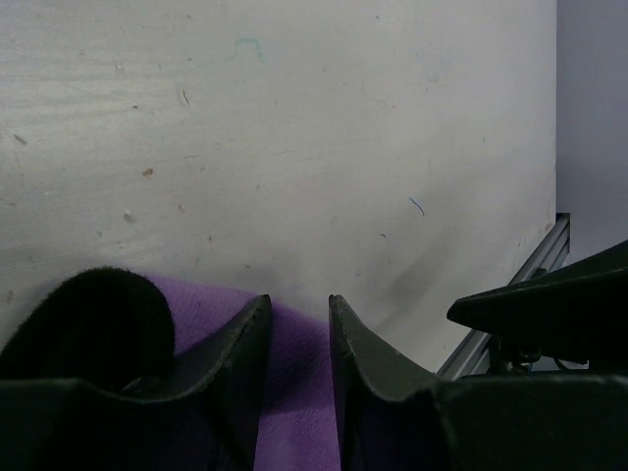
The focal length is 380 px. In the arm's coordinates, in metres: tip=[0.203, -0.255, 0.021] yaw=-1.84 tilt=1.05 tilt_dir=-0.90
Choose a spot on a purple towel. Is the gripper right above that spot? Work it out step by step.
Purple towel: at (297, 439)
Where the gripper would land: (267, 294)
Offset right in the picture ≈ 0.005 m
Offset up in the picture ≈ -0.061 m
Picture right, in the arm's axes = (cos(yaw), sin(yaw)) = (cos(-1.84), sin(-1.84)) = (-0.266, -0.964)
Picture up, in the arm's axes = (-sin(yaw), cos(yaw)) = (0.964, -0.266)
Move = offset right × picture right + offset up × picture up = 0.005 × (-0.266, -0.964) + (-0.061) × (0.964, -0.266) = (-0.060, 0.011) m
New position = tip + move = (0.203, -0.255) + (-0.060, 0.011) = (0.143, -0.244) m
Distance to move = √((-0.060)² + 0.011²) = 0.061 m
Lined up (within 0.02 m)? 0.061 ≥ 0.02, so no
